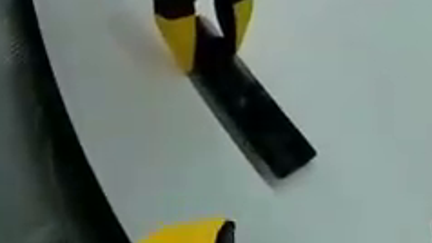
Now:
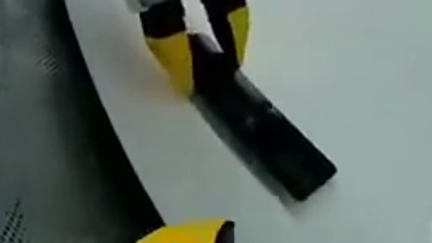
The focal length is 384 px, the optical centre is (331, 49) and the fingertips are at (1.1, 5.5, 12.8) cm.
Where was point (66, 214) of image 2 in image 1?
[21, 204]
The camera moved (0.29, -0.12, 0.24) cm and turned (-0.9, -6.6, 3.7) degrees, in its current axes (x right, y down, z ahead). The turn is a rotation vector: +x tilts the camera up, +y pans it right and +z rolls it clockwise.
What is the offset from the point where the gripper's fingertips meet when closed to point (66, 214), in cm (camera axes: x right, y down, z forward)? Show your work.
In image 1: (21, 204)
Lens distortion: too large to triangulate
Depth by eye ≈ 18.2 cm
Right of the camera ≈ -16.7 cm
Down from the camera ≈ 10.4 cm
Offset = (right, down, depth) - fingertips = (-16.7, 10.4, 18.2) - (1.1, 5.5, 12.8) = (-17.8, 4.9, 5.4) cm
Is that point where the fingertips would close? no
